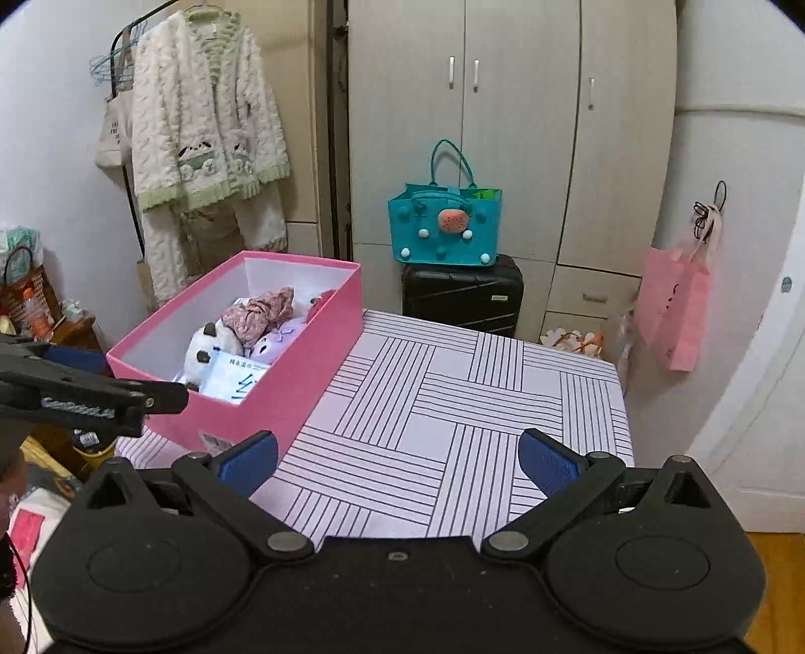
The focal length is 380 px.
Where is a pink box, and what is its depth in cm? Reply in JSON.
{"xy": [283, 398], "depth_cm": 34.4}
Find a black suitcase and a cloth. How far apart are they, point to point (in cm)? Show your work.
Black suitcase: pixel (473, 298), depth ~ 104.0 cm
Cloth: pixel (208, 139), depth ~ 83.9 cm
Gap in the image plane ~ 87.3 cm
Depth gap = 104.0 - 83.9 = 20.1 cm
Distance = sqrt(gap in the image plane**2 + depth gap**2) = sqrt(87.3**2 + 20.1**2) = 89.6 cm
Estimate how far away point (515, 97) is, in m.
0.87
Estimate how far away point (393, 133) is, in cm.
100.3
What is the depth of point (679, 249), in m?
0.80
